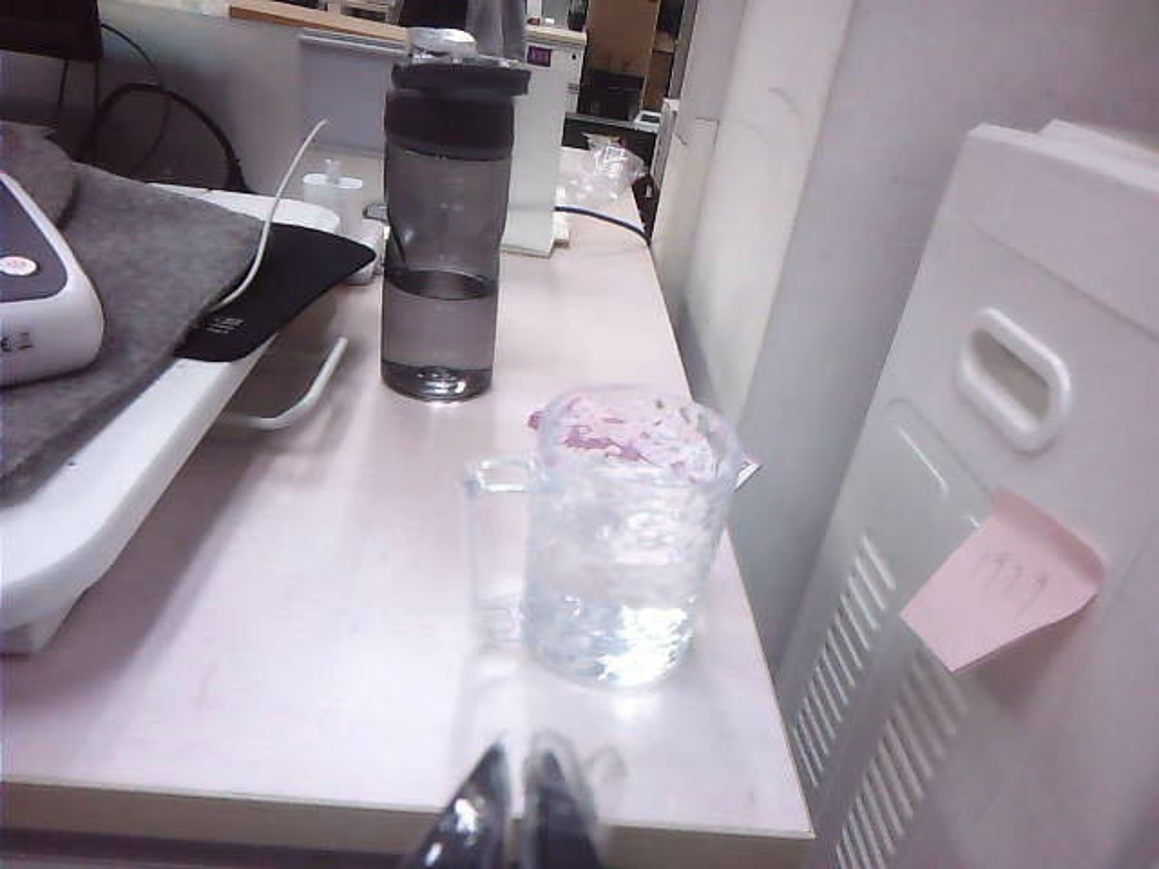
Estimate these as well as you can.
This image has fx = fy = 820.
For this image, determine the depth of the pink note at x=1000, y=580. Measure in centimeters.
About 34.7 cm.
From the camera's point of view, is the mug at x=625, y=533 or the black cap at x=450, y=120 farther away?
Probably the black cap.
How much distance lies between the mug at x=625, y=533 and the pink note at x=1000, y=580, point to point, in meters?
Straight line: 0.172 m.
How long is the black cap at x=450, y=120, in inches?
It's 2.6 in long.
